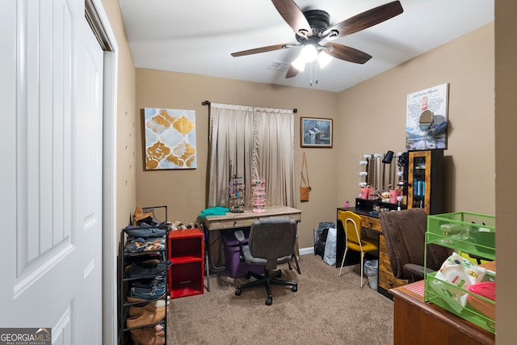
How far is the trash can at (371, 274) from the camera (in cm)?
278.1
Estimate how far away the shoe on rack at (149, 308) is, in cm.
184.0
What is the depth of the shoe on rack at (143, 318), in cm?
177.8
